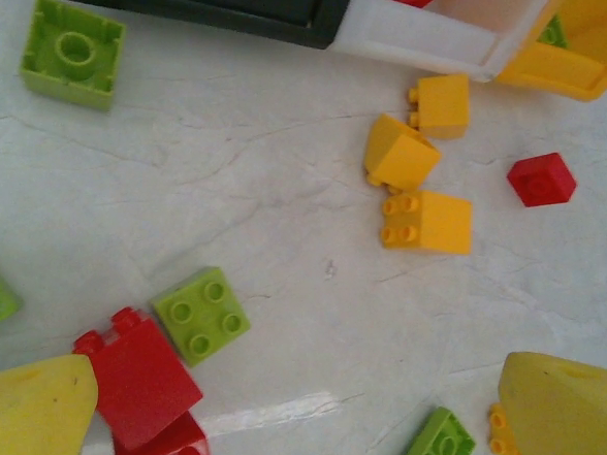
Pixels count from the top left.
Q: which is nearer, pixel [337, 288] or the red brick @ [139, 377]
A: The red brick @ [139, 377].
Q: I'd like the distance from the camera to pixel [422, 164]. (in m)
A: 0.230 m.
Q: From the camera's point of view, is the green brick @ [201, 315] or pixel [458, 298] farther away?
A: Pixel [458, 298].
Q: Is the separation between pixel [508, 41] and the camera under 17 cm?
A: No.
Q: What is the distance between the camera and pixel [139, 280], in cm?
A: 17.8 cm.
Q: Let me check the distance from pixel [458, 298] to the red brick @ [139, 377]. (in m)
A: 0.205 m.
